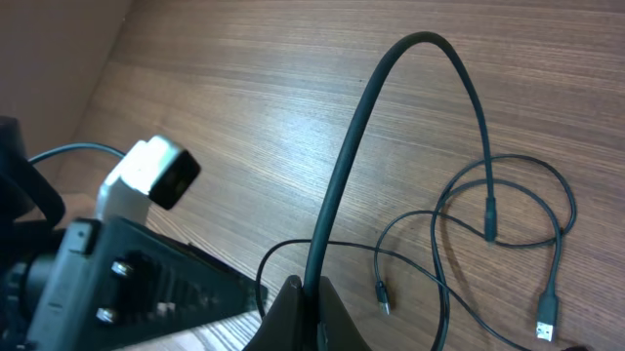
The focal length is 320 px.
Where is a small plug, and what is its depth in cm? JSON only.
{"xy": [491, 204], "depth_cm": 32.0}
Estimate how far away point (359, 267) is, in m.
0.364
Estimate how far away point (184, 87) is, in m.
0.562
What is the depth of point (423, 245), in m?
0.341
